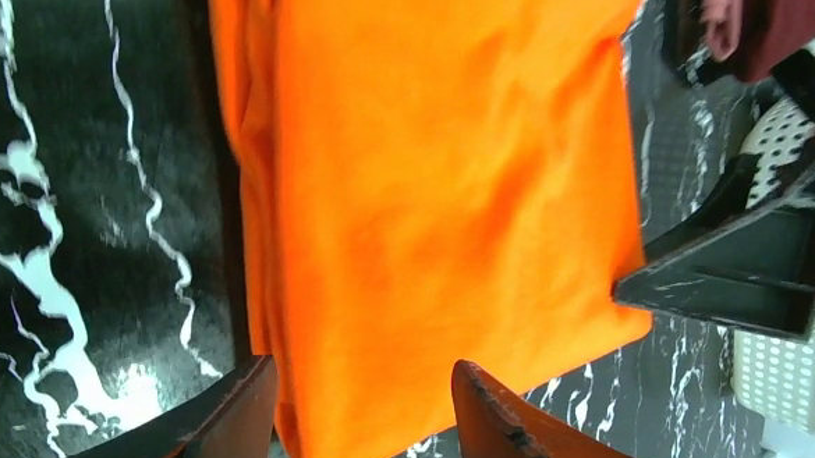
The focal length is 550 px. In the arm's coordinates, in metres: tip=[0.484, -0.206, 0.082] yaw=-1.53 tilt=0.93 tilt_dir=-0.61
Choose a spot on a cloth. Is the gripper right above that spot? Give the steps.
Cloth: at (427, 117)
Where the gripper would land: (291, 347)
Gap right in the picture ~ 0.054 m
Gap up in the picture ~ 0.078 m
Picture right, in the arm's axes = (cos(yaw), sin(yaw)) = (cos(-1.53), sin(-1.53)) = (0.041, -0.999)
Picture up, in the arm's axes = (-sin(yaw), cos(yaw)) = (0.999, 0.041)
Move = gap right * picture right + gap up * picture up = 0.054 * (0.041, -0.999) + 0.078 * (0.999, 0.041) = (0.080, -0.051) m
New position = tip + move = (0.484, -0.206) + (0.080, -0.051) = (0.564, -0.257) m
Distance to move = sqrt(0.080**2 + (-0.051)**2) = 0.095 m
Lined up (within 0.02 m)? 0.095 >= 0.02, so no
